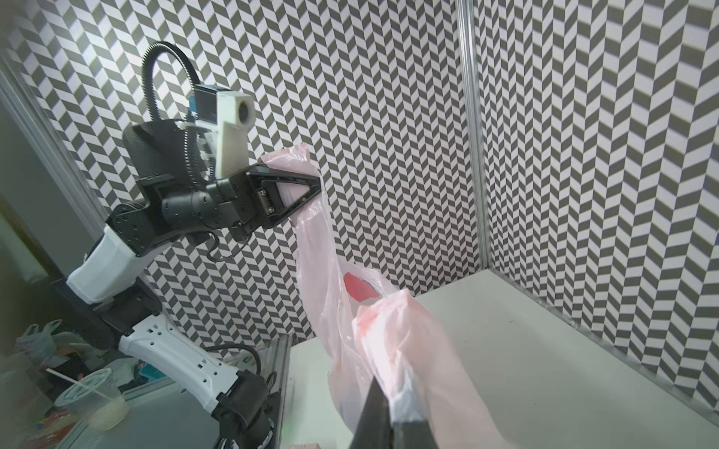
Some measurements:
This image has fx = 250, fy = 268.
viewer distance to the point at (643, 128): 38.3 cm.
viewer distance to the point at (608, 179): 45.1 cm.
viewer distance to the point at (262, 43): 58.5 cm.
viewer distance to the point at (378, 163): 73.6 cm.
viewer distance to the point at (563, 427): 42.9 cm.
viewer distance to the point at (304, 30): 59.5 cm.
